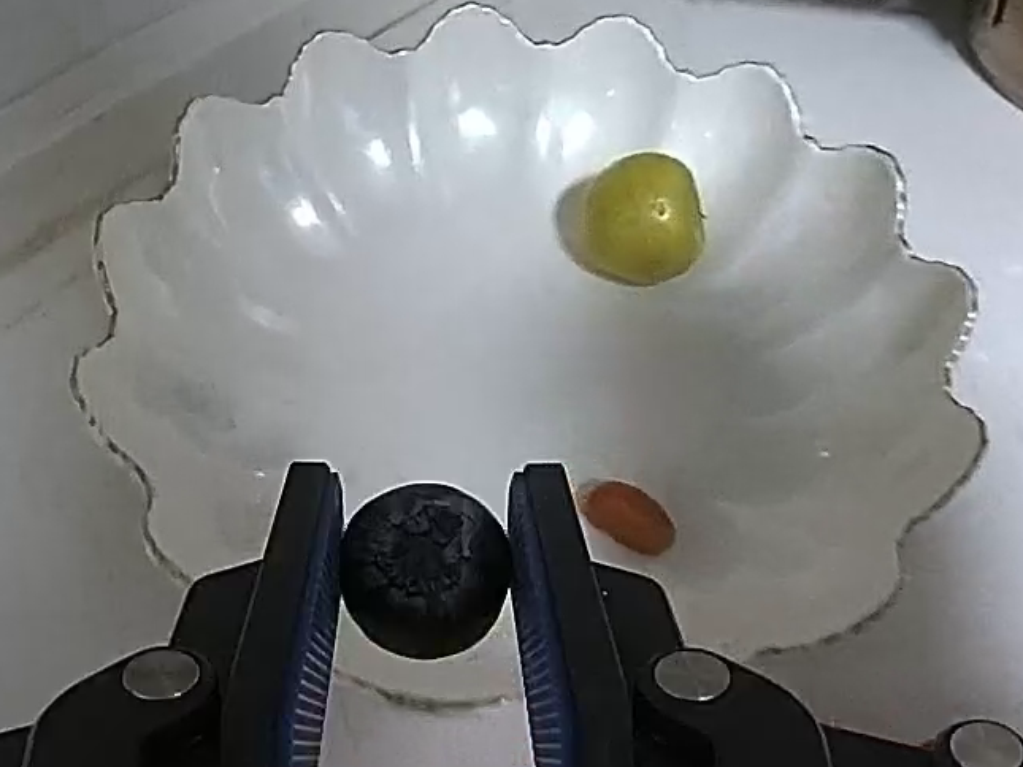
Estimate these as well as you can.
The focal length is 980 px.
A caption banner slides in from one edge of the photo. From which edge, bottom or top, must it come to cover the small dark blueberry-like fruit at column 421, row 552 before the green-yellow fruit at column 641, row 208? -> bottom
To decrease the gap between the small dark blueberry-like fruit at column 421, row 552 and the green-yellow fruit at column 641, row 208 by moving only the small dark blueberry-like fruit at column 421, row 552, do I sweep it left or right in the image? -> right
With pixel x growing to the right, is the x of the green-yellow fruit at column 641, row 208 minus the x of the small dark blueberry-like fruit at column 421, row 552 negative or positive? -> positive
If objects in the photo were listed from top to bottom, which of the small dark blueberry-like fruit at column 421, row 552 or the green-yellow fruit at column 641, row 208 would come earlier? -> the green-yellow fruit
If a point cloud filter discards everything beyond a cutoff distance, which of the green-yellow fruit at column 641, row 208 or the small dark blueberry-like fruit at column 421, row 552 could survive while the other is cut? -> the small dark blueberry-like fruit
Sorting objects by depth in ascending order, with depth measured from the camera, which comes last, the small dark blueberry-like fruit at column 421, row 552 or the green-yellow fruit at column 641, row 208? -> the green-yellow fruit
